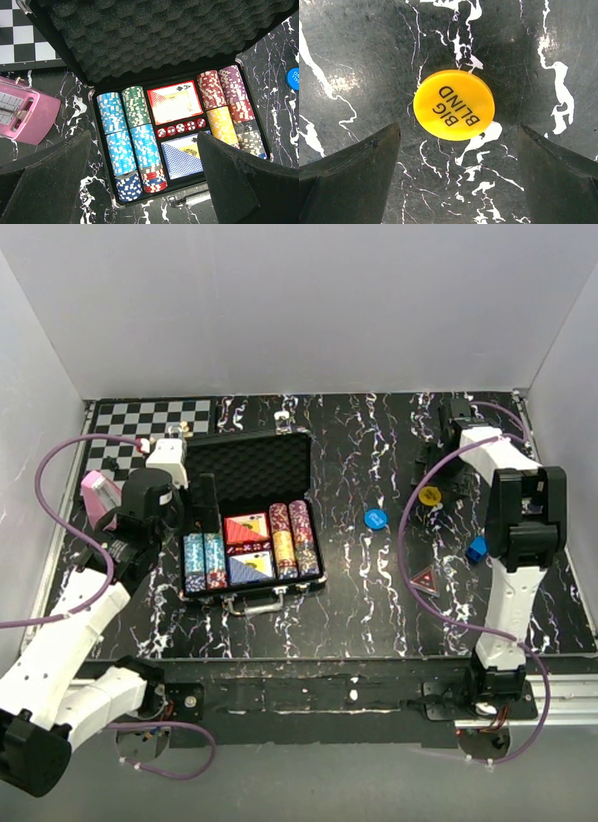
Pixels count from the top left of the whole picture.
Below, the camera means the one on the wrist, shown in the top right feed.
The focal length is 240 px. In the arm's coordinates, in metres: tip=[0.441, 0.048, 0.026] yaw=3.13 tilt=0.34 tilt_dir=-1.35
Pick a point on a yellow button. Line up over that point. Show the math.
Yellow button: pixel (454, 105)
Where the gripper would land: (457, 126)
Offset right in the picture ~ -0.001 m
Offset up in the picture ~ 0.016 m
Picture right, in the arm's axes = (cos(yaw), sin(yaw)) = (cos(3.13), sin(3.13)) = (-1.000, 0.012)
Picture up, in the arm's axes = (-sin(yaw), cos(yaw)) = (-0.012, -1.000)
Move = offset right * picture right + offset up * picture up = -0.001 * (-1.000, 0.012) + 0.016 * (-0.012, -1.000) = (0.001, -0.016) m
Goal = tip + move = (0.441, 0.048) + (0.001, -0.016) = (0.442, 0.032) m
Distance to move = sqrt(0.001**2 + (-0.016)**2) = 0.016 m
Lined up already (within 0.02 m)? 0.016 < 0.02, so yes
